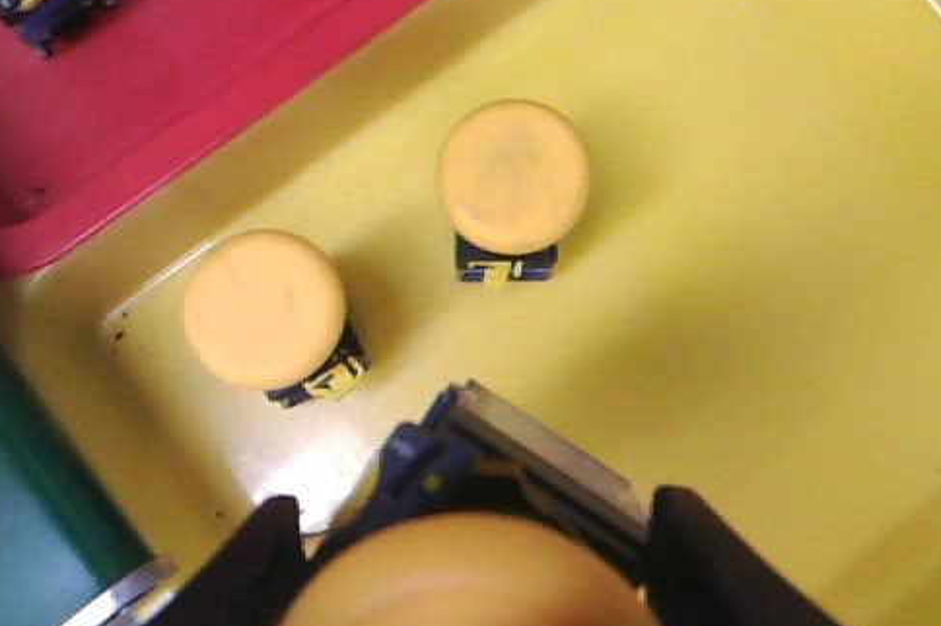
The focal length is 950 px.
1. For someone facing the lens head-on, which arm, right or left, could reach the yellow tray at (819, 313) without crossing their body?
left
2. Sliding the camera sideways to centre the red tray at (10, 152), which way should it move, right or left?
left
